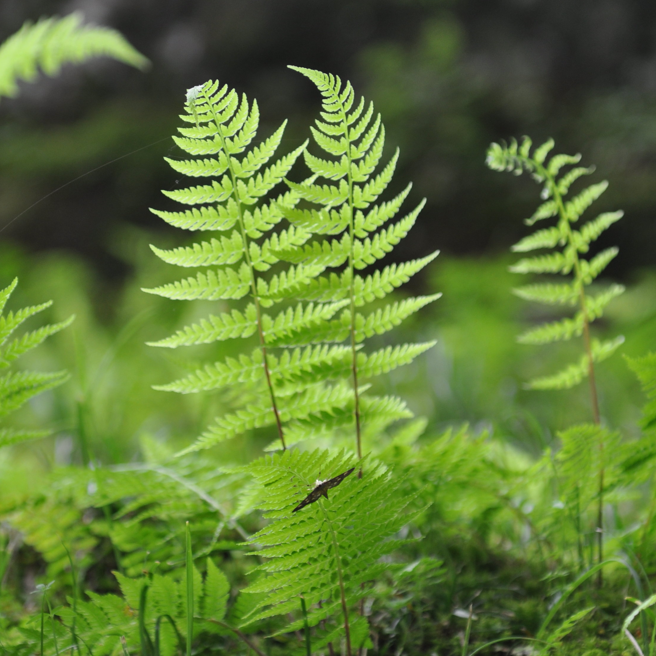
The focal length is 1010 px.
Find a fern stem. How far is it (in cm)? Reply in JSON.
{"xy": [591, 373], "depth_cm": 49.8}
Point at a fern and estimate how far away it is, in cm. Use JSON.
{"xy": [355, 249], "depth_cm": 41.4}
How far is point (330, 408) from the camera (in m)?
0.44
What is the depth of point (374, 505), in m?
0.40
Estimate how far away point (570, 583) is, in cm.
49.9
